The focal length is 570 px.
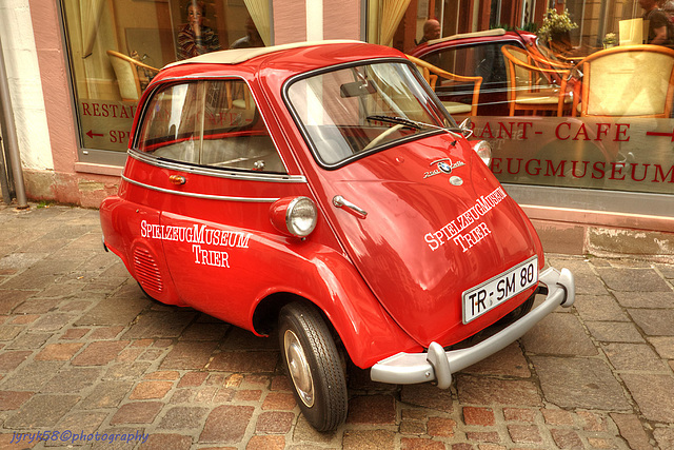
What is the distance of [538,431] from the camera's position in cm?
282

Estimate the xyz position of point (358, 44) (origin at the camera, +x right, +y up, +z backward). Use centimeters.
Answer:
(14, 117, -370)

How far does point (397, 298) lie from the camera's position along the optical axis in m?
2.71

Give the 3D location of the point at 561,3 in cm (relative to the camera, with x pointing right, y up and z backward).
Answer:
(197, 193, -500)

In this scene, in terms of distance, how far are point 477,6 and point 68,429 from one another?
485cm

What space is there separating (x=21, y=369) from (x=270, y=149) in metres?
2.13

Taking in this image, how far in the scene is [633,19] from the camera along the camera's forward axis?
492 centimetres

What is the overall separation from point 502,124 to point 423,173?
281 centimetres

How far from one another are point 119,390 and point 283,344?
1.09m

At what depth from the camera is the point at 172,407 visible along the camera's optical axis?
10.3 feet

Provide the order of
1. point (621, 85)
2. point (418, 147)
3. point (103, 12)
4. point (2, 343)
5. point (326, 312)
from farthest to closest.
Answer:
point (103, 12)
point (621, 85)
point (2, 343)
point (418, 147)
point (326, 312)

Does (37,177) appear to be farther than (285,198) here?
Yes

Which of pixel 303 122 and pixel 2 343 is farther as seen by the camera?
pixel 2 343

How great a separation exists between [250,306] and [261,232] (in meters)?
0.41

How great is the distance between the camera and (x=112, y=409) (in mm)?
3152

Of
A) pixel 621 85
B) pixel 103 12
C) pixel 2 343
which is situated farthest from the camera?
pixel 103 12

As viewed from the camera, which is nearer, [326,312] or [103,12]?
[326,312]

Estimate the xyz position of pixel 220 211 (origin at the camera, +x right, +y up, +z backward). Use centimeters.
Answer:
(-67, 8, -328)

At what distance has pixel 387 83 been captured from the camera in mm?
3455

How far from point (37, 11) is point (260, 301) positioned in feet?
18.8

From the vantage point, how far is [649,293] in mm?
4250

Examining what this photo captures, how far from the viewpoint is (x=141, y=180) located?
382 centimetres

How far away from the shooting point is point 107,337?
13.0 feet
